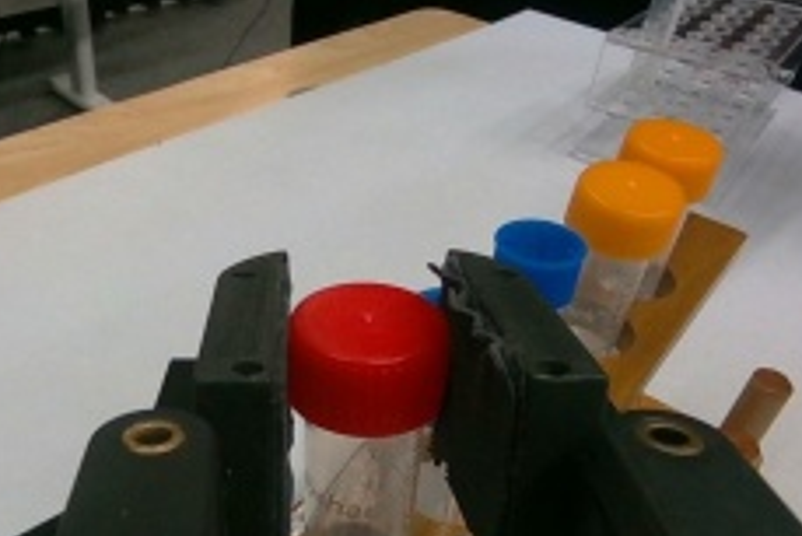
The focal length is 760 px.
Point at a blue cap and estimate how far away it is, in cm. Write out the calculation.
Location: (537, 246)
Opposite edges: (508, 223), (576, 278)
Span in the image = sqrt((576 - 508)^2 + (278 - 223)^2) = 87 px
Real span ≈ 1.6 cm
Depth = focal length * real span / span in the image = 760 * 1.6 / 87 = 14.0 cm
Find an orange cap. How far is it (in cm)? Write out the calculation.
Location: (625, 204)
Opposite edges: (577, 192), (672, 228)
Span in the image = sqrt((672 - 577)^2 + (228 - 192)^2) = 102 px
Real span ≈ 1.9 cm
Depth = focal length * real span / span in the image = 760 * 1.9 / 102 = 14.2 cm
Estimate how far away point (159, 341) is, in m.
0.294
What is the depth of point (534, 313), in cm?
8.5
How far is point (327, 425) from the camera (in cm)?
9.0
